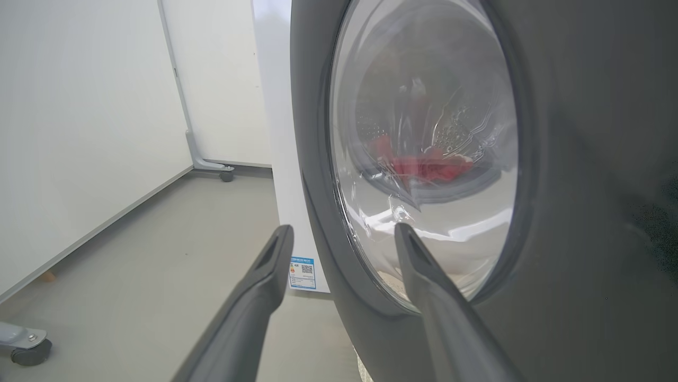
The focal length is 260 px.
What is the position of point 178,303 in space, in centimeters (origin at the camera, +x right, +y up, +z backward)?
(-34.2, -21.4, -54.2)

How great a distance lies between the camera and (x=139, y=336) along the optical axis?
46.7cm

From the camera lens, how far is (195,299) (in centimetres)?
56.0

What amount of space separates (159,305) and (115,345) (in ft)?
0.320

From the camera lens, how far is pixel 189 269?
618 millimetres

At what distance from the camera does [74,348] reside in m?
0.417

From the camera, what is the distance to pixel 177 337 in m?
0.487

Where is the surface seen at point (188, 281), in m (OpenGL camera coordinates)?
(-0.347, -0.181, -0.590)

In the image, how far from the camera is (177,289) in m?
0.566

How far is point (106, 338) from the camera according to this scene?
0.447m

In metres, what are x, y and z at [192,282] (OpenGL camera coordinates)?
(-0.338, -0.184, -0.591)

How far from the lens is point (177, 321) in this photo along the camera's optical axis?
509 millimetres

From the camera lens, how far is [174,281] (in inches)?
22.89
